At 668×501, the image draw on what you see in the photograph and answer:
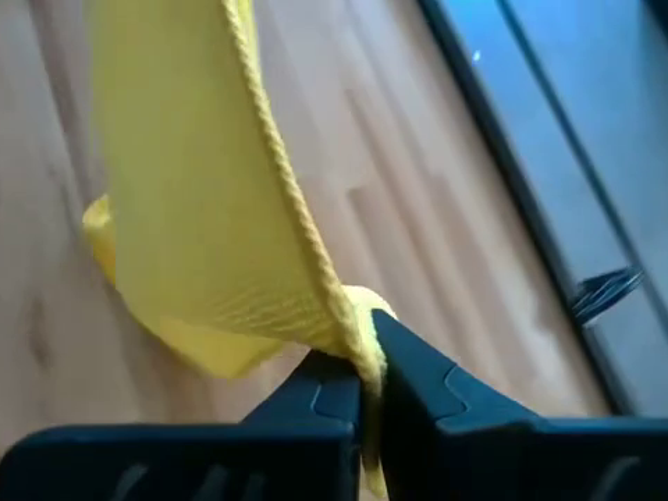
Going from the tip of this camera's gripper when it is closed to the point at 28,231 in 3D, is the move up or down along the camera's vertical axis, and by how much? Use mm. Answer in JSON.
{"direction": "up", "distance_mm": 33}

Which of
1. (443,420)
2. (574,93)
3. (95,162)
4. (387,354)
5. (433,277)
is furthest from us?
(574,93)

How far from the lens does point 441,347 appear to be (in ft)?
1.376

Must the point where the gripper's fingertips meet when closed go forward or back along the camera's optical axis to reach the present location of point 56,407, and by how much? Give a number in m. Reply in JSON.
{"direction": "forward", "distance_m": 0.195}

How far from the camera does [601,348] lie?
0.484 m

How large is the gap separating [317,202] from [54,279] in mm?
225

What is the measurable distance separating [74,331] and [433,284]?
0.309 meters

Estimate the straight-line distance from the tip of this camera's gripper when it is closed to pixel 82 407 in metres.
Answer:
0.288

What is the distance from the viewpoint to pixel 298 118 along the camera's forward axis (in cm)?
44.3

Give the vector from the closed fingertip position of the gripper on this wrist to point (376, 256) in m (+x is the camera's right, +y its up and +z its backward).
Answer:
(0.032, 0.013, -0.316)

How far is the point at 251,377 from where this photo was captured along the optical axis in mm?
355

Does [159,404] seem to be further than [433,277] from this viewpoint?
No

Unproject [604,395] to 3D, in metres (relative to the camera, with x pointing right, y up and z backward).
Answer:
(0.279, -0.150, -0.467)

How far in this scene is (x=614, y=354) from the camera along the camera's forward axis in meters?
0.487

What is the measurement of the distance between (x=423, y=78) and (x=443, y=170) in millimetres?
116

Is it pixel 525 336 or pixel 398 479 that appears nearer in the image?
pixel 398 479

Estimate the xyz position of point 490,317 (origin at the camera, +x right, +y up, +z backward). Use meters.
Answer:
(0.154, -0.067, -0.447)

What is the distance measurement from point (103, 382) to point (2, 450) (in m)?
0.071

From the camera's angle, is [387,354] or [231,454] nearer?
[231,454]

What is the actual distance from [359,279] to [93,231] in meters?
0.223

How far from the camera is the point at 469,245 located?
0.466 m

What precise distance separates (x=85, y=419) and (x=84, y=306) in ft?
0.264

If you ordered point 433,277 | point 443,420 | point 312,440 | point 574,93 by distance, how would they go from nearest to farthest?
point 312,440 → point 443,420 → point 433,277 → point 574,93

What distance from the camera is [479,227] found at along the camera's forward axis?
0.477 meters

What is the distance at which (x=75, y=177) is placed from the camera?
0.355 metres

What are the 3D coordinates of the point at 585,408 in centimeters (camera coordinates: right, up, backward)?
(25.1, -15.8, -45.2)

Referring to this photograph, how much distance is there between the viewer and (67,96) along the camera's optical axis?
37.2 cm
